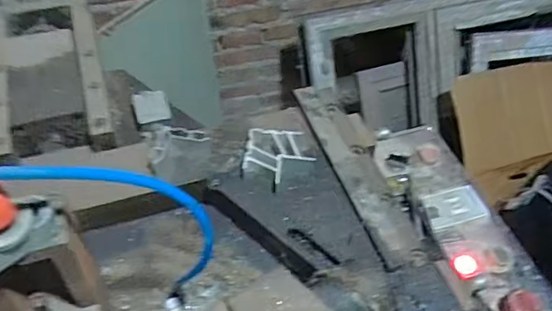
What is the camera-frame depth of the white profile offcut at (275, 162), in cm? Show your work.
Opposite edges: (240, 160), (317, 160)
Real span across the view ≈ 9.0 cm
Span in the image = 317 − 240 = 77 px
Focal length ≈ 540 px
Distance from the camera = focal length × real span ÷ span in the image = 540 × 9.0 ÷ 77 = 63.1 cm
